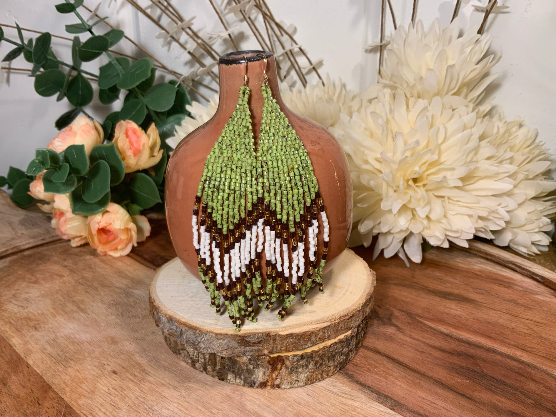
Of the terracotta vase and the artificial peach rose seen at 79,135, which is a longer way from the camera? the artificial peach rose
Estimate how far from the lens the beaded fringe earring seen at 258,214 is. about 26.6 centimetres
Give me the range from the camera to the wood slice stand. about 27.8 centimetres
How far does the cream chrysanthemum flower seen at 421,174 lie from the point of view of this shot? about 33.2 centimetres
Measure the wood slice stand seen at 266,337 to the terracotta vase seen at 210,134, straight line. about 8.2 centimetres
Find the distance between the spot at 19,201 and the camera. about 44.7 centimetres
What is the Euclidean distance between the cream chrysanthemum flower seen at 421,174 and the artificial peach rose seen at 79,135? about 17.5 centimetres
the camera and the spot at 438,165 more than 50 centimetres apart? (Y/N) N
